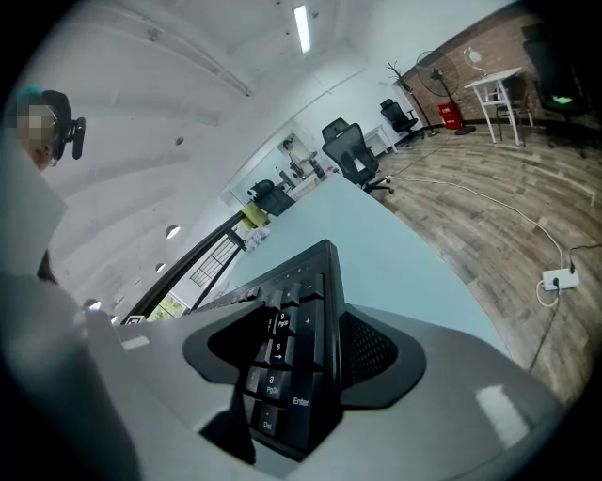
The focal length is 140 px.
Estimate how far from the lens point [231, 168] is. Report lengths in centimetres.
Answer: I'd say 357.0 centimetres.
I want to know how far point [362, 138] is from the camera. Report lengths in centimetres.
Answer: The camera is 137.5 centimetres from point [362, 138].
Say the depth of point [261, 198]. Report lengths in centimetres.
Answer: Somewhere near 152.0 centimetres.
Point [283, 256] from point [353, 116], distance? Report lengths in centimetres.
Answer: Around 392.1 centimetres, point to point.
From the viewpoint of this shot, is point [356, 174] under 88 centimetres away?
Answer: No
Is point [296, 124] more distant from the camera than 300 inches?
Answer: No
